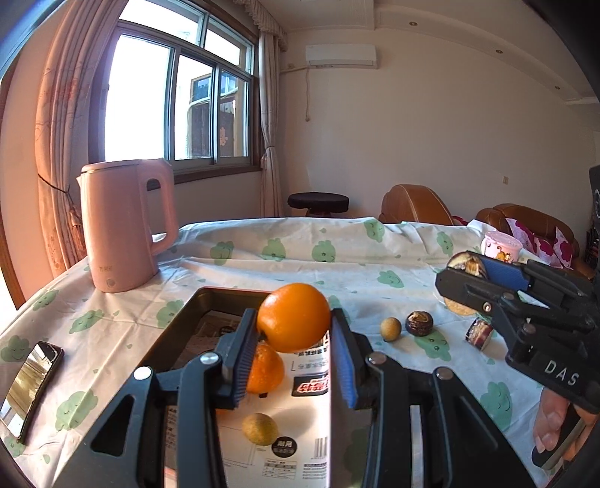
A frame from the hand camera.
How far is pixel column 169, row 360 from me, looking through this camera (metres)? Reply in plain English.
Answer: In camera coordinates, pixel column 169, row 360 has a depth of 0.183 metres.
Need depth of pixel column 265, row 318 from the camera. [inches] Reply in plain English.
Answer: The distance between the lens and pixel column 265, row 318 is 4.1 inches.
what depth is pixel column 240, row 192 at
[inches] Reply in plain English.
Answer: From where the picture was taken, pixel column 240, row 192 is about 77.7 inches away.
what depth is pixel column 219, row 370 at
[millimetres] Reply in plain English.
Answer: The camera sees pixel column 219, row 370 at a depth of 73 millimetres.
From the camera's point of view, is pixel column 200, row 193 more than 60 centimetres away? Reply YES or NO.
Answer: YES
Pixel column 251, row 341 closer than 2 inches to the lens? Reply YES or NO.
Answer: NO
